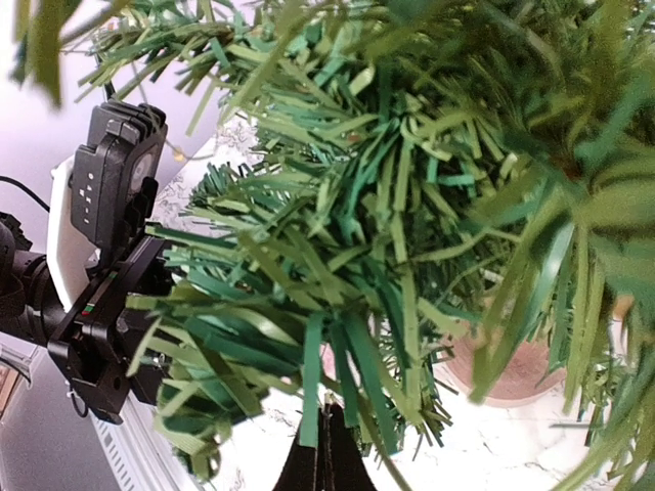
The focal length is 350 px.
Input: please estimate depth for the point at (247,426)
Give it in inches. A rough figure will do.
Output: 12
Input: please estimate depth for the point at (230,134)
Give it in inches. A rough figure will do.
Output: 24
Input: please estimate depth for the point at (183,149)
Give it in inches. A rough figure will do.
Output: 26
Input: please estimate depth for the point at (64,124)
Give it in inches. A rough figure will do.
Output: 19
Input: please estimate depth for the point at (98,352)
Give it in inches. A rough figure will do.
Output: 5
